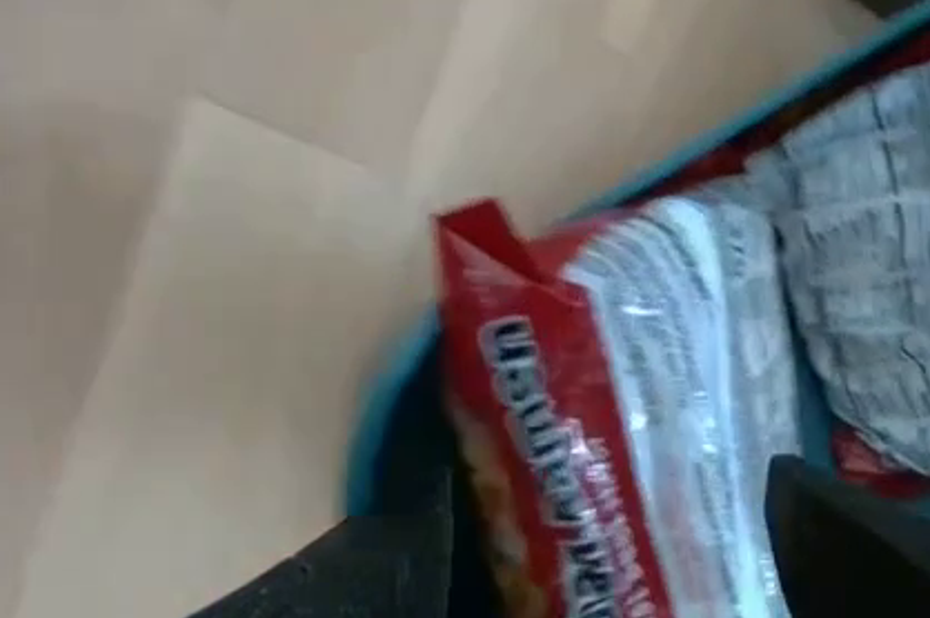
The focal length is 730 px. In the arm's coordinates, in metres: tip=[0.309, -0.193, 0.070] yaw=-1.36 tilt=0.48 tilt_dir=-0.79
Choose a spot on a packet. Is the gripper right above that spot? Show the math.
Packet: pixel (621, 370)
Where the gripper would land: (557, 488)
Offset right in the picture ≈ 0.012 m
Offset up in the picture ≈ 0.020 m
Picture right, in the arm's axes = (cos(yaw), sin(yaw)) = (cos(-1.36), sin(-1.36)) = (0.209, -0.978)
Picture up, in the arm's axes = (-sin(yaw), cos(yaw)) = (0.978, 0.209)
Move = offset right × picture right + offset up × picture up = 0.012 × (0.209, -0.978) + 0.020 × (0.978, 0.209) = (0.022, -0.008) m
Target = tip + move = (0.309, -0.193) + (0.022, -0.008) = (0.331, -0.201) m
Length of the move = √(0.022² + (-0.008)²) = 0.023 m
Lined up (within 0.02 m)? 0.023 ≥ 0.02, so no
